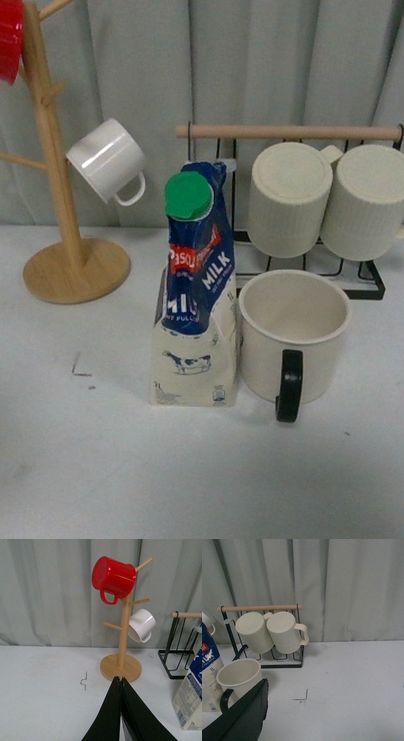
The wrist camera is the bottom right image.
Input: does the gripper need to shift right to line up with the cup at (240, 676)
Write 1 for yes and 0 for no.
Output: 0
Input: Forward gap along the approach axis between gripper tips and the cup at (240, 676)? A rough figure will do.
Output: Something like 10 in.
